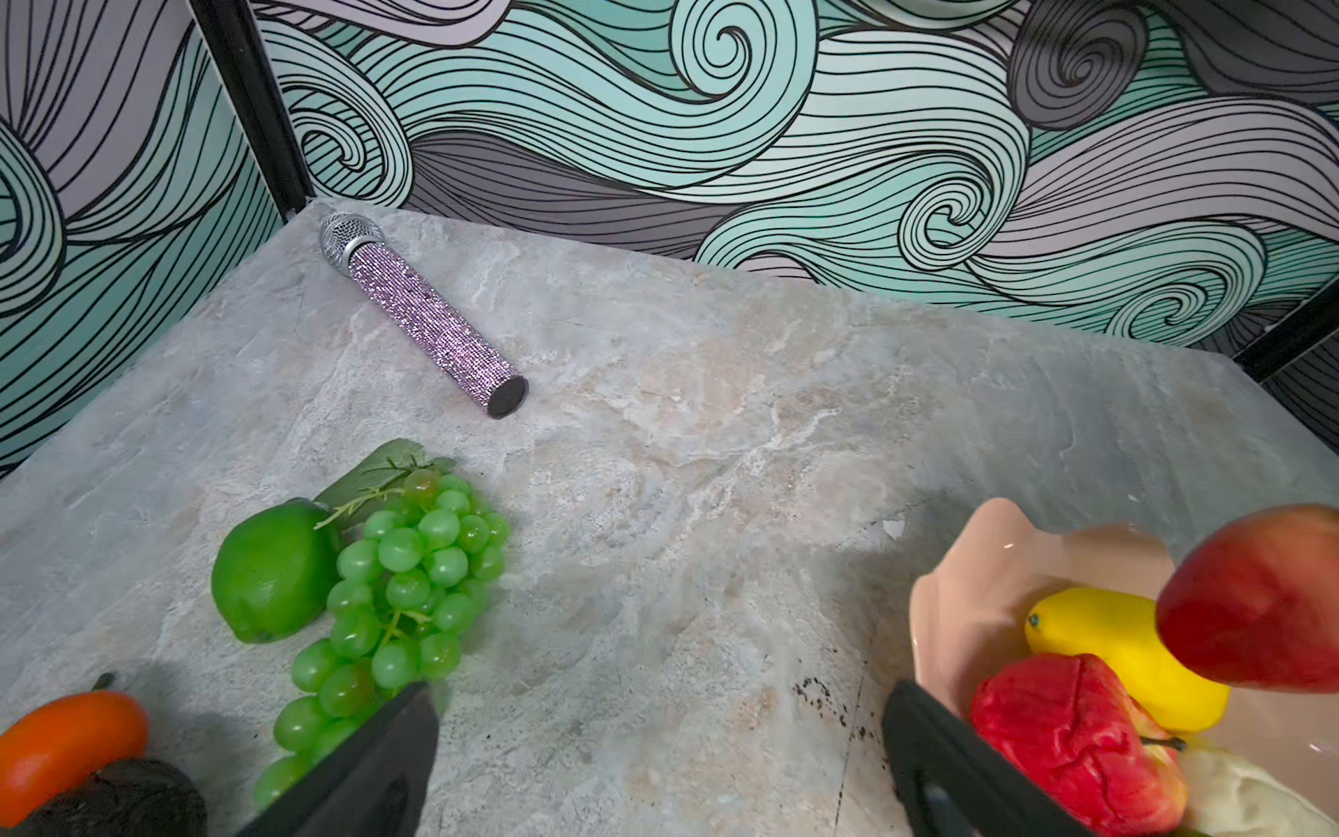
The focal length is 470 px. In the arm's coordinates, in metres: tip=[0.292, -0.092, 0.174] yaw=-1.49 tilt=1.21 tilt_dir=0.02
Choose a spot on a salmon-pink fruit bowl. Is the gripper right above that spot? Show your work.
Salmon-pink fruit bowl: at (1006, 565)
Where the gripper would land: (596, 809)
Gap right in the image ≈ 0.240 m
Gap up in the image ≈ 0.108 m
Image right, in the arm's axes = (cos(yaw), sin(yaw)) = (cos(-1.49), sin(-1.49)) = (0.081, -0.997)
Image up, in the arm's axes = (-sin(yaw), cos(yaw)) = (0.997, 0.081)
Move = gap right × image right + gap up × image up = 0.240 × (0.081, -0.997) + 0.108 × (0.997, 0.081) = (0.127, -0.231) m
New position = tip + move = (0.292, -0.092) + (0.127, -0.231) = (0.419, -0.323) m
Distance to move = √(0.127² + (-0.231)²) = 0.264 m
Lined up (within 0.02 m)? 0.264 ≥ 0.02, so no
